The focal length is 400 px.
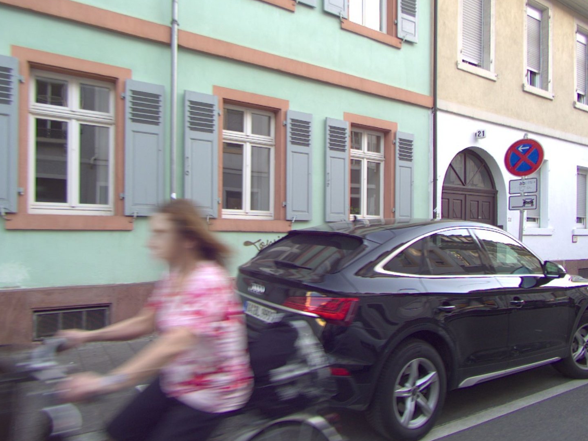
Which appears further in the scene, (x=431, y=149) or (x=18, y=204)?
(x=431, y=149)

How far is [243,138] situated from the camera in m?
6.44

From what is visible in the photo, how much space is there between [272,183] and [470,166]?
6.74 metres

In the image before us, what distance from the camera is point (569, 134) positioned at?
39.6 feet

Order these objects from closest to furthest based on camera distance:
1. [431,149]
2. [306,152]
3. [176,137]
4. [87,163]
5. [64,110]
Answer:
[64,110], [176,137], [306,152], [431,149], [87,163]

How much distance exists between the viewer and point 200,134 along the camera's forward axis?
583 centimetres

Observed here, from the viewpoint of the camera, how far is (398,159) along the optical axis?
8.23 meters

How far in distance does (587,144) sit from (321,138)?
400 inches

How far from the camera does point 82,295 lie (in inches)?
193

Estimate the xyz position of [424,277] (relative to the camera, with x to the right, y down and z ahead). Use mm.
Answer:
(1058, 445, 3317)

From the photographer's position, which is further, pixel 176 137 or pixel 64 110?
pixel 176 137

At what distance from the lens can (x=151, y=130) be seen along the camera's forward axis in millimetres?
5390

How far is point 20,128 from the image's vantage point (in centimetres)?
461

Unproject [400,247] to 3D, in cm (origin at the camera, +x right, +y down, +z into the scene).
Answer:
(85, 21, 328)

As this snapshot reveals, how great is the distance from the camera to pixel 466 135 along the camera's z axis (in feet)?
31.2

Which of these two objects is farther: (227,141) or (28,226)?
(227,141)

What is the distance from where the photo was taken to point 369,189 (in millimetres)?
8529

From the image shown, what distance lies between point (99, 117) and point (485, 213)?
9.11m

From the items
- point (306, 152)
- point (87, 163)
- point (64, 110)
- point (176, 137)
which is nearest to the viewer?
point (64, 110)

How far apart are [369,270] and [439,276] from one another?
78 cm

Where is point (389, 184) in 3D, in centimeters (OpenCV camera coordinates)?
(187, -68, 810)

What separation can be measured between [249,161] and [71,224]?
3208mm

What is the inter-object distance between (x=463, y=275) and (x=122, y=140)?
173 inches
